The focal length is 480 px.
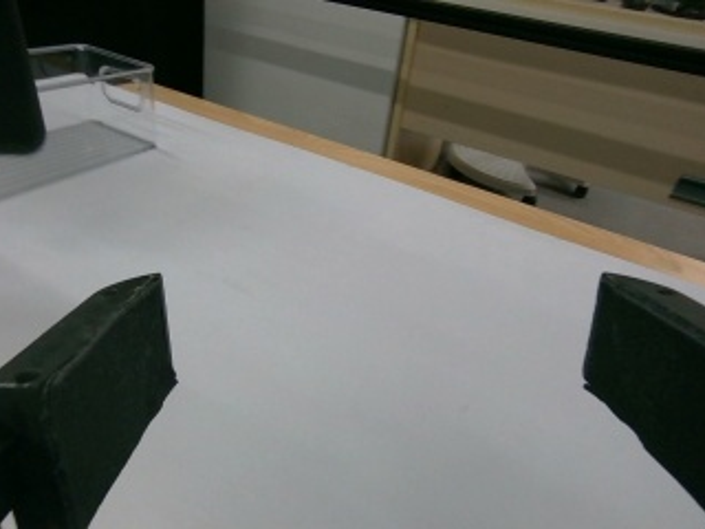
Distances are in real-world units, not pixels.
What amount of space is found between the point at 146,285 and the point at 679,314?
0.091 meters

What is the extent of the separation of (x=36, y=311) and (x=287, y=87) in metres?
1.527

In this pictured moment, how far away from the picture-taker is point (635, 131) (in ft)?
4.142

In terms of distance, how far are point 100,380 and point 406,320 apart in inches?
9.21

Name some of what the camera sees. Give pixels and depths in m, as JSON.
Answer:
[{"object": "tray", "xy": [98, 84], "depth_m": 0.374}]

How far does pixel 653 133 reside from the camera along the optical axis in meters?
1.245

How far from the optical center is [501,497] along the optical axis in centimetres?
20.4

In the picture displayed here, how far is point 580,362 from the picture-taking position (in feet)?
0.918

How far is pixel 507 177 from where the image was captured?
6.145 ft

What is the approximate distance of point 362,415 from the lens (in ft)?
0.750

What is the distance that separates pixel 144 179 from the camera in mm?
396

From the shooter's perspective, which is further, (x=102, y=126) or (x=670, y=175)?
(x=670, y=175)

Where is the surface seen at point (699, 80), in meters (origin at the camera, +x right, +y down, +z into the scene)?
(0.816, -0.433, 1.149)

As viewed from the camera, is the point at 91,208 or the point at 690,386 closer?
the point at 690,386

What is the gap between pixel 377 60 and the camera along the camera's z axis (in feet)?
4.763

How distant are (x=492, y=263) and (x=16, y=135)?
0.997 feet

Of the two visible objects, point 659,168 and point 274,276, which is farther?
point 659,168

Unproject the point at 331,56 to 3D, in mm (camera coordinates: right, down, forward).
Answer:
(-68, -660, 1512)
